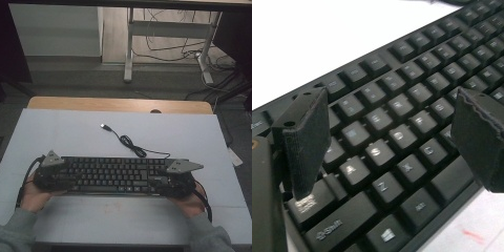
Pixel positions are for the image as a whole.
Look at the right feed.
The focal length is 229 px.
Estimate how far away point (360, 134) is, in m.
0.143
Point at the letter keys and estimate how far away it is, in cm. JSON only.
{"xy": [379, 152], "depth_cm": 13.9}
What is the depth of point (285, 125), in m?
0.078
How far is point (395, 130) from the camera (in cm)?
14.7
